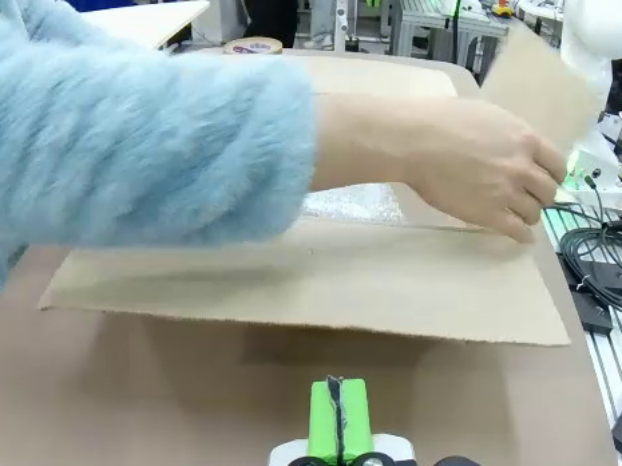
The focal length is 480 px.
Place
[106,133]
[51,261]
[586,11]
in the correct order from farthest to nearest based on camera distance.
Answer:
[586,11] → [51,261] → [106,133]

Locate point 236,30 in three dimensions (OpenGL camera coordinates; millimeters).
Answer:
(-640, 1763, -3912)

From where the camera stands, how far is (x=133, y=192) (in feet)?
0.812

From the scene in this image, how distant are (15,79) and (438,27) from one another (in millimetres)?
2246

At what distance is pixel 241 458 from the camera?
0.318 meters

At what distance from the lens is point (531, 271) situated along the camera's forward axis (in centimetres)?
33.3

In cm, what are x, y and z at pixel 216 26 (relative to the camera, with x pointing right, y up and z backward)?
(-73.7, 163.5, -352.5)

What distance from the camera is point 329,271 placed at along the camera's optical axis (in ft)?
1.066

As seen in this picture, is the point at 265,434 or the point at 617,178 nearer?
the point at 265,434

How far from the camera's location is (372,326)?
10.93 inches

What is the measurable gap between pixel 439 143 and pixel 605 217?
0.694 meters

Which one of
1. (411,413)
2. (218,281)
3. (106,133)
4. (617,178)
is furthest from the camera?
(617,178)

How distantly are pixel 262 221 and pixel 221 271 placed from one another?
0.216 feet

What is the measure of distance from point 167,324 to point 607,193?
865 mm

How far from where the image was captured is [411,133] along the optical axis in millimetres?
303

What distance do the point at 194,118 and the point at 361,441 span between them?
19.2 centimetres

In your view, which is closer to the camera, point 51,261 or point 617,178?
point 51,261

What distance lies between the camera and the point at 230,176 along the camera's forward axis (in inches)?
10.10

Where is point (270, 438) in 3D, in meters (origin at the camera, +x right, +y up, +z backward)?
(-0.030, -0.151, -0.333)

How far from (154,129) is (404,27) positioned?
218.4 centimetres

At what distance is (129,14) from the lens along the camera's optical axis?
140.6 centimetres

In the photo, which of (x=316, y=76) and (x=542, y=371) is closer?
(x=542, y=371)

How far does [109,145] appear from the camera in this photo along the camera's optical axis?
23.9cm
